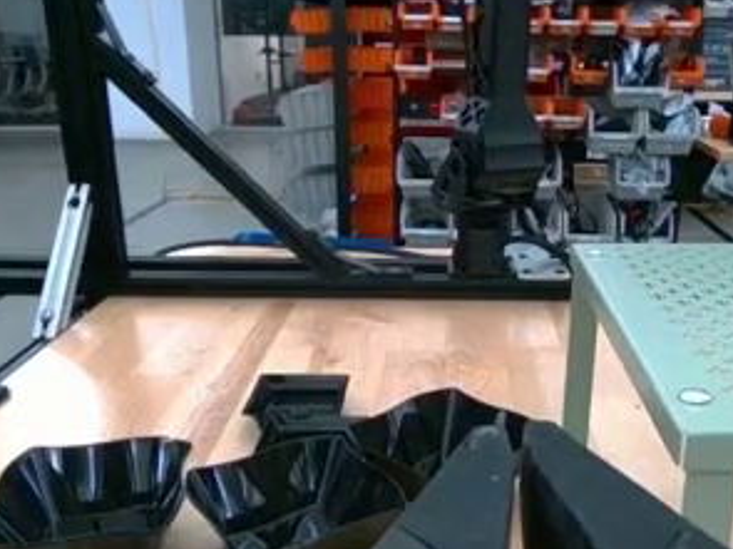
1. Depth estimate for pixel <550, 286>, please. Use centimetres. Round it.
~75 centimetres
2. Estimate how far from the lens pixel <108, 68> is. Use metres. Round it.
~0.73 metres
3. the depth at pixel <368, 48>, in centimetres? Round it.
~268 centimetres
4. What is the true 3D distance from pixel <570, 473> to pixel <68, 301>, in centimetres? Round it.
~69 centimetres
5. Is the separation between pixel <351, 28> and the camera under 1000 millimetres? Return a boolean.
false
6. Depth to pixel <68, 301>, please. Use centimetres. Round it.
~72 centimetres
